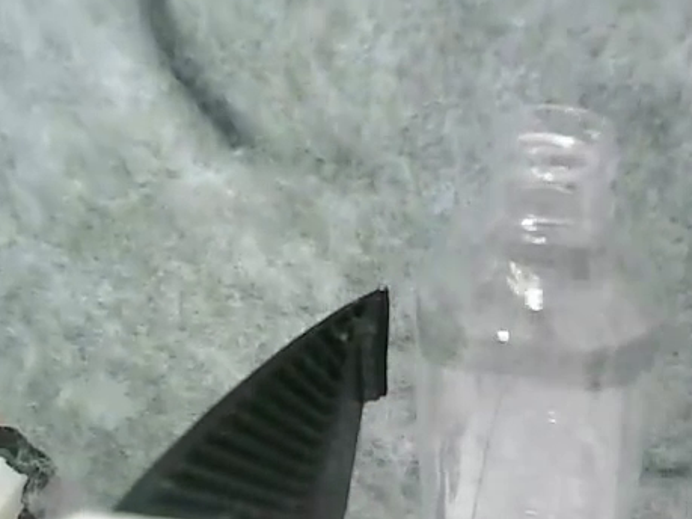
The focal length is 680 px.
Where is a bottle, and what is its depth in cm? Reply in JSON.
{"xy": [487, 293], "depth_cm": 13.9}
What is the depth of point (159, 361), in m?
0.161
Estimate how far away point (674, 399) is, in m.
0.150
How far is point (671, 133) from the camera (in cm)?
12.0
